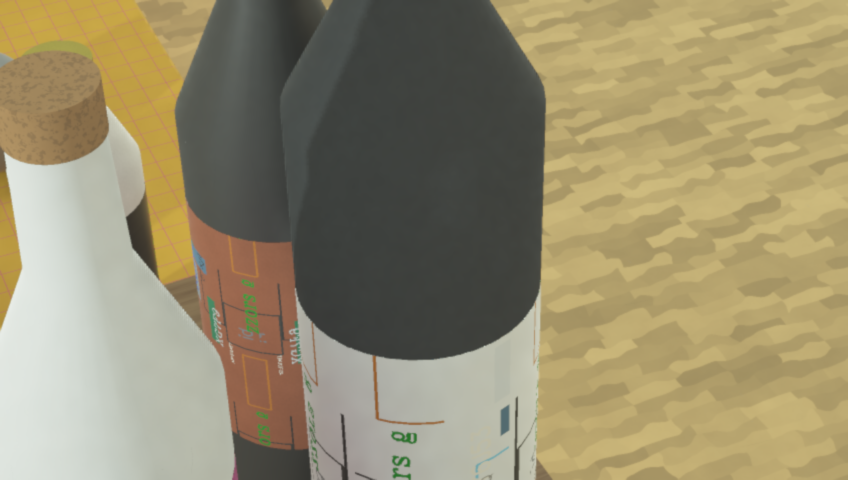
Operator: Between pixel <292, 455> and pixel <300, 62>, which is nearer the lens?
(A) pixel <292, 455> (B) pixel <300, 62>
Robot: B
Operator: Pixel <69, 160> and pixel <373, 348>: which is further from the camera?
(A) pixel <69, 160> (B) pixel <373, 348>
Robot: B
Operator: What depth does the camera see pixel <194, 196> at?
(A) 671 millimeters (B) 272 millimeters (C) 173 millimeters (D) 427 millimeters
Robot: A
Operator: Please compare pixel <47, 188> and pixel <550, 216> and say which is nearer to the camera.
(A) pixel <47, 188> (B) pixel <550, 216>
Robot: A
Operator: Distance, pixel <194, 196> to pixel <69, 160>?
(A) 190 millimeters (B) 106 millimeters
Robot: A
